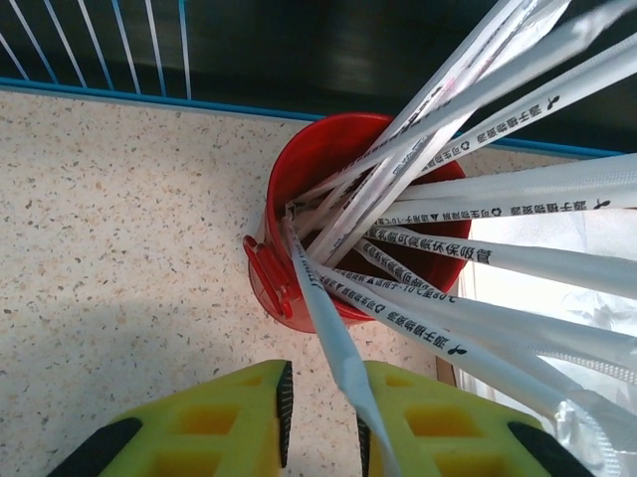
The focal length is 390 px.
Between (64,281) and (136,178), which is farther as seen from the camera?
(136,178)

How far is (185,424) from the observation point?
0.215 feet

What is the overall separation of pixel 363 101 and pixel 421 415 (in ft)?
0.95

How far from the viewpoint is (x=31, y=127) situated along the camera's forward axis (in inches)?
10.01

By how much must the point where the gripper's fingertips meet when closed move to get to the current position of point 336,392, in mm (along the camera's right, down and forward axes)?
(11, 66, 158)

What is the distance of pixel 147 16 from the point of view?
0.758 ft

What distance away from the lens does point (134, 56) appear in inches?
10.22

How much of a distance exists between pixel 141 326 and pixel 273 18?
8.11 inches

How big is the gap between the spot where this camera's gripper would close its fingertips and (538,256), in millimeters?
92

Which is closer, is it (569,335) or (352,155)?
(569,335)

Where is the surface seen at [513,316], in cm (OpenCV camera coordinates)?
(5.8, 2.4, 11.6)

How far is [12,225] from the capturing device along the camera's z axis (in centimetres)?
23.4

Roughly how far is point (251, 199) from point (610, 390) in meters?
0.27

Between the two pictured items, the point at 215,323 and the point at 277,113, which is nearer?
the point at 215,323

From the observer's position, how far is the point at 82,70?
26.8 cm

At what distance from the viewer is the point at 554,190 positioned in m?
0.15

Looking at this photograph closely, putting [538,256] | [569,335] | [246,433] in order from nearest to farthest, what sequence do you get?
[246,433], [569,335], [538,256]

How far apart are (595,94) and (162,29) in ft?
1.10

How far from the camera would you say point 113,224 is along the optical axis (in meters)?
0.25

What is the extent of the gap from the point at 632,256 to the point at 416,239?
8.85 inches

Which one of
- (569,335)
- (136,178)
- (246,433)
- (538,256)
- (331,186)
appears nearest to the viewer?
(246,433)

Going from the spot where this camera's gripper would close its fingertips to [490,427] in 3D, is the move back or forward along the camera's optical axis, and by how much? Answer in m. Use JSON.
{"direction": "back", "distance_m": 0.033}

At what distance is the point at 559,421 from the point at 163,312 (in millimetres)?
218

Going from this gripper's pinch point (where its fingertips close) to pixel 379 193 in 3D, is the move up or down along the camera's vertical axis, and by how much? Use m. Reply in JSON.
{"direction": "up", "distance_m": 0.056}

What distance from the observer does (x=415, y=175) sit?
17.9cm

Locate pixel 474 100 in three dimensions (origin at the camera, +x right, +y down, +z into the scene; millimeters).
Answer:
(46, -41, 115)

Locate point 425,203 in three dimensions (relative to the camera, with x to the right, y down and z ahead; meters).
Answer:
(0.051, -0.017, 0.185)
